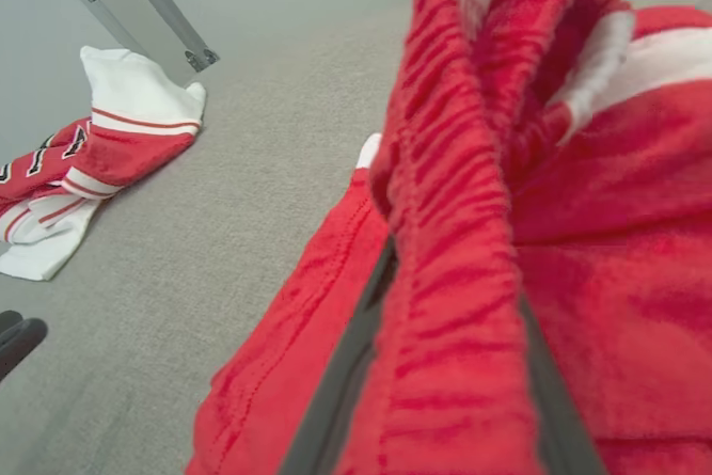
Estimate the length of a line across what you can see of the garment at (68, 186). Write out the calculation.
Actual size ≈ 21.3 cm
Edges: (4, 272), (158, 68)
Size in pixels = √((158 - 4)² + (272 - 68)²) = 256 px
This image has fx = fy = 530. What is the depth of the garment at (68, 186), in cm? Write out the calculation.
Distance from the camera = focal length · actual size / size in pixels = 530 · 21.3 / 256 = 44.1 cm
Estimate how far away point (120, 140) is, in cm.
42.2
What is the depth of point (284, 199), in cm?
29.5
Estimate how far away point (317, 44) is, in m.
0.469
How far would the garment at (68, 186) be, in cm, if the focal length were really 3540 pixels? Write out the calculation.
Distance from the camera = focal length · actual size / size in pixels = 3540 · 21.3 / 256 = 294.5 cm
